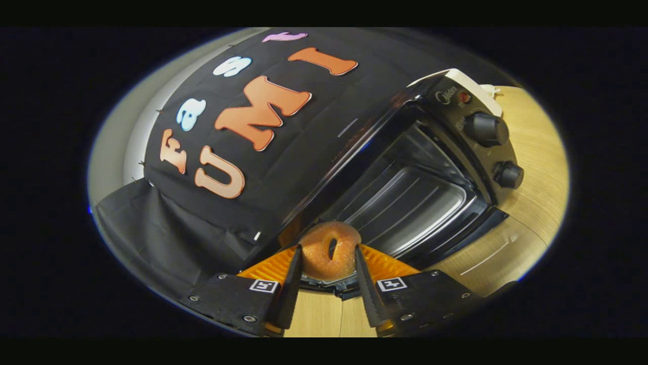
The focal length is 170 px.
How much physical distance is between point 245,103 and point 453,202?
697mm

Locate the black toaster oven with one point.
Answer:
[430, 167]

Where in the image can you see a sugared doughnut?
(330, 249)

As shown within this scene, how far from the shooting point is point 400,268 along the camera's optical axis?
8.8cm

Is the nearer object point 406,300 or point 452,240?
point 406,300

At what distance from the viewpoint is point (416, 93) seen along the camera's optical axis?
0.307 feet

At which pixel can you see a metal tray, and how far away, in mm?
(410, 203), 205 mm

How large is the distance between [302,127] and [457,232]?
0.575m

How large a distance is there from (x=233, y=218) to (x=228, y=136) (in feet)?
1.621

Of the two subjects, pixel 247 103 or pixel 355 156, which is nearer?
pixel 355 156

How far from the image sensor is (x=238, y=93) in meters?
0.475

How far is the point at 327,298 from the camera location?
293mm

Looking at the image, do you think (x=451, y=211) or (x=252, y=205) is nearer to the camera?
(x=451, y=211)

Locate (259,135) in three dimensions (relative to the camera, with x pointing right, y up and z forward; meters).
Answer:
(-0.261, 0.236, 0.563)

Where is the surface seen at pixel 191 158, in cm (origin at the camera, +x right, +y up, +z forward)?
(-66.1, 17.0, 58.3)

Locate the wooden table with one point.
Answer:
(531, 203)

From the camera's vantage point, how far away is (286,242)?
16.5 cm

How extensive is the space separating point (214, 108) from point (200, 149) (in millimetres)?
223

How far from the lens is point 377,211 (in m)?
0.260

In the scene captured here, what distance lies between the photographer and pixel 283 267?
99mm

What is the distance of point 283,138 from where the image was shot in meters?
0.576
